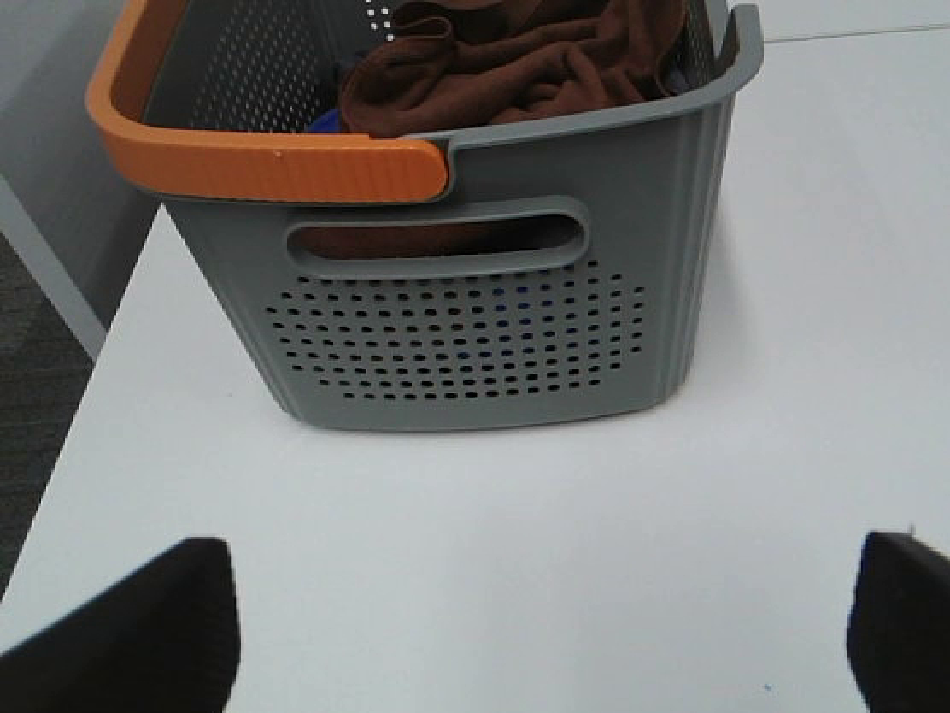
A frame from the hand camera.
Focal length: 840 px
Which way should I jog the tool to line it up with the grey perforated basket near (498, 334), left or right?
left

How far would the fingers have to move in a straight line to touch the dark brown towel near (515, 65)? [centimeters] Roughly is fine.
about 39 cm

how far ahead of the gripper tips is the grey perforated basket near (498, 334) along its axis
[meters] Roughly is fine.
about 0.26 m

